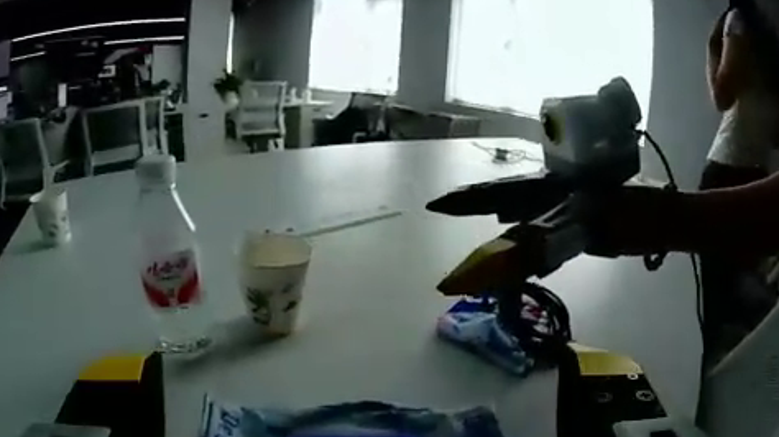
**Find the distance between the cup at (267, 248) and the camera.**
roughly 33.3 centimeters

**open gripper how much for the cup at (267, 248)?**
roughly 5.5 centimeters

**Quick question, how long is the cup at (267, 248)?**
roughly 9.1 centimeters

